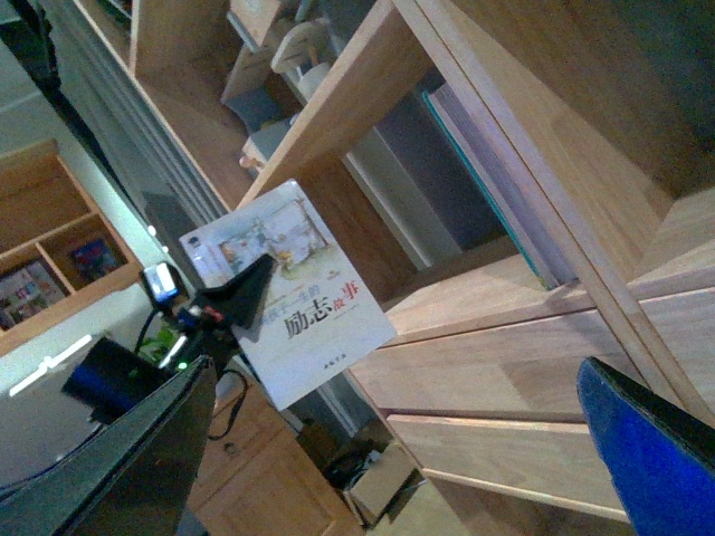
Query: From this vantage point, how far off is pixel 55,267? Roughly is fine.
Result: Looking through the camera, pixel 55,267 is about 154 cm away.
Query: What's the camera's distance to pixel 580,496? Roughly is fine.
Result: Pixel 580,496 appears at a camera distance of 61 cm.
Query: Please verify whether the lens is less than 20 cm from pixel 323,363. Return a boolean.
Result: false
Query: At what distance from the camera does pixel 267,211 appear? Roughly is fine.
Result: The range from the camera to pixel 267,211 is 47 cm.
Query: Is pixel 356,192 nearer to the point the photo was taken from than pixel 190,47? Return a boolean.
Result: false
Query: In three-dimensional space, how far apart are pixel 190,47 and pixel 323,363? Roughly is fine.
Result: In the real scene, pixel 190,47 and pixel 323,363 are separated by 70 cm, point to point.
